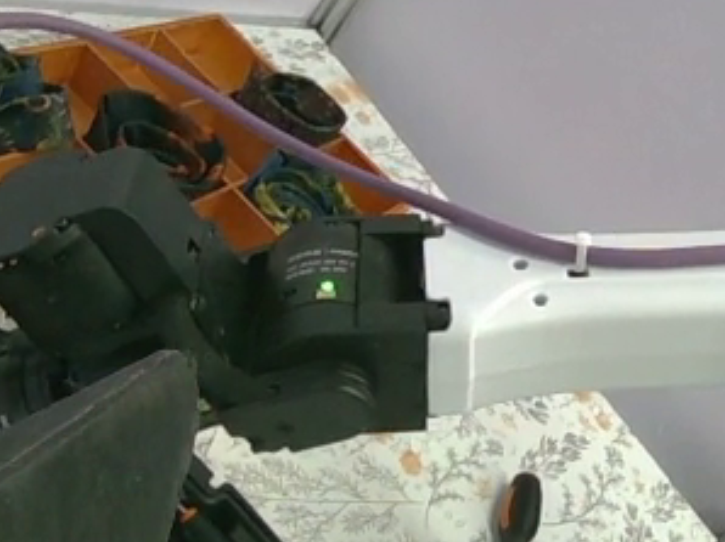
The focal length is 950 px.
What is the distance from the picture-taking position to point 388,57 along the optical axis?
1.104 m

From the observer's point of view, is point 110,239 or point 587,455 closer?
point 110,239

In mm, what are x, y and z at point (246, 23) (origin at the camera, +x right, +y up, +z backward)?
(-124, 272, -1059)

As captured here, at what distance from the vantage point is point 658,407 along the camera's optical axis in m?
0.940

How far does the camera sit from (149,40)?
33.16 inches

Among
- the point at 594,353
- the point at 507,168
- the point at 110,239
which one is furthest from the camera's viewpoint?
the point at 507,168

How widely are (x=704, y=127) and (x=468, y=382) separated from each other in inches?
24.34

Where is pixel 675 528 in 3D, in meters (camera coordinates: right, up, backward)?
(0.284, -0.235, -0.833)

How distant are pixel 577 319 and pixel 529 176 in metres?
0.674

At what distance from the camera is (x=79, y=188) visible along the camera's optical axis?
328mm

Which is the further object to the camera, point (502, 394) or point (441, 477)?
point (441, 477)

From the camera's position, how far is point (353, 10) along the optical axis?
1.129 metres

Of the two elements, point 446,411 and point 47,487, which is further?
point 446,411

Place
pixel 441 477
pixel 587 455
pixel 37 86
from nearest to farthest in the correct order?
pixel 37 86 < pixel 441 477 < pixel 587 455

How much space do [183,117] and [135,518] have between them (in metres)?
0.629

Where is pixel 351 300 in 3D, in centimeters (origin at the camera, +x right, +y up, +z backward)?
(-0.3, -1.0, -34.4)

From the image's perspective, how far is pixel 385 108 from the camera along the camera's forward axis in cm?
111.0

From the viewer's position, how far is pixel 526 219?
1.011 m

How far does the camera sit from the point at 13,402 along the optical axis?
1.215 ft

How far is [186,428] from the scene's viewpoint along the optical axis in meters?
0.151

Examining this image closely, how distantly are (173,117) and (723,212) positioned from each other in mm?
505

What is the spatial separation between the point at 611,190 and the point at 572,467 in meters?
0.291

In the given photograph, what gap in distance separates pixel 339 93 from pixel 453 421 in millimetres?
421
